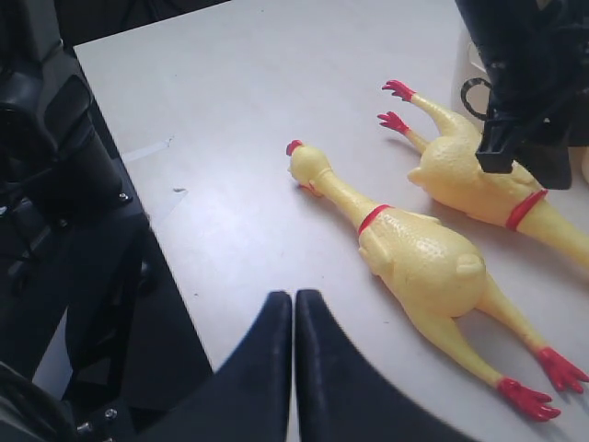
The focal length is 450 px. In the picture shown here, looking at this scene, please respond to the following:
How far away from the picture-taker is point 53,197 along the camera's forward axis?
0.492 m

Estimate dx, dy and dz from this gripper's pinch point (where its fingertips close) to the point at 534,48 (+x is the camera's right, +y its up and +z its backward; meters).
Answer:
(0.159, 0.133, -0.180)

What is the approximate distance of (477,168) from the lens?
1.512 ft

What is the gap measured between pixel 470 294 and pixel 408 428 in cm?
36.4

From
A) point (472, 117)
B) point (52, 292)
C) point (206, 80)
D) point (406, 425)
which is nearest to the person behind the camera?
point (406, 425)

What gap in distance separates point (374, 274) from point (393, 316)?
49 millimetres

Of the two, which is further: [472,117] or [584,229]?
[472,117]

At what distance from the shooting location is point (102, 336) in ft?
1.796

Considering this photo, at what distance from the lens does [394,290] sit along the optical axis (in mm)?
428

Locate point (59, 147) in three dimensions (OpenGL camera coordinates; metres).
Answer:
(-0.226, 0.053, -0.443)

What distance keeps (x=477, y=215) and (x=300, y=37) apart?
496 mm

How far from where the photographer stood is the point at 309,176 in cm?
53.3

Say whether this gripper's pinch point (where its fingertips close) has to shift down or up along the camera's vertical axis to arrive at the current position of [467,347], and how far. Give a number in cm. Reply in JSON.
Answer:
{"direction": "down", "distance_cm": 9.4}

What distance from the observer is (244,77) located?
2.457 feet

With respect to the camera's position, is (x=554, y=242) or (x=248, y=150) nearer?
(x=554, y=242)

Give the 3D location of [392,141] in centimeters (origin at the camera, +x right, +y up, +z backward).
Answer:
(13.5, 8.3, -61.4)

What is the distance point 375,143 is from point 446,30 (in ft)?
1.077

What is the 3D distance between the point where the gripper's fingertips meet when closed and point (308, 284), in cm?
35.5

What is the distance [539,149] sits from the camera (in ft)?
1.133

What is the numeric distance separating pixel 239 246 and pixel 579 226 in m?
0.372

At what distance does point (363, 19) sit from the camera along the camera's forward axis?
2.795ft

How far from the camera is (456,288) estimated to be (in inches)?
15.22

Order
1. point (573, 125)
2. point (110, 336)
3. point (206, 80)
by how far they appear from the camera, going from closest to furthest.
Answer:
1. point (573, 125)
2. point (110, 336)
3. point (206, 80)

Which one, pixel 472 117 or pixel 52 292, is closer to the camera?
pixel 52 292

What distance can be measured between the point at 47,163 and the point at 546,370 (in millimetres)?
498

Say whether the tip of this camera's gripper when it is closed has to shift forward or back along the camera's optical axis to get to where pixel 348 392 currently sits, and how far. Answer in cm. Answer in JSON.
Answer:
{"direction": "back", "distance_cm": 4.9}

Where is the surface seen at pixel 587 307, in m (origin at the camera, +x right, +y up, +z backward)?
(0.279, -0.099, -0.433)
